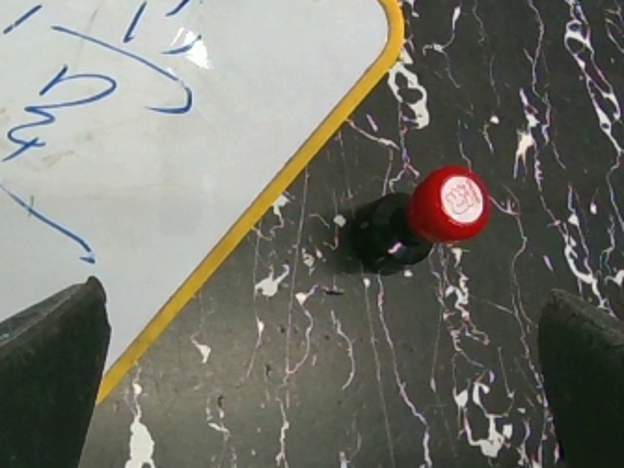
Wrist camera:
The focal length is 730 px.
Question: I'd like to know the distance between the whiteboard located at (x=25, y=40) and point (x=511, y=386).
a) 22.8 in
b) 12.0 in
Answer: b

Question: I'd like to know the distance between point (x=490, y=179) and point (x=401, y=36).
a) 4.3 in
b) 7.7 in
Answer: b

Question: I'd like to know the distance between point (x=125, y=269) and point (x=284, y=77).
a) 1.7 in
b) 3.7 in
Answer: b

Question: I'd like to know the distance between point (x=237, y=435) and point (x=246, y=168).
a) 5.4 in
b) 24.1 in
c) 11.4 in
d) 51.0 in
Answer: a

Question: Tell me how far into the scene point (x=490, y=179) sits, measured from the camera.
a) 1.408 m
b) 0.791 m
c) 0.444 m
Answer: c

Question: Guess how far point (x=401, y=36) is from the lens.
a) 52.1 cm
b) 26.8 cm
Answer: b

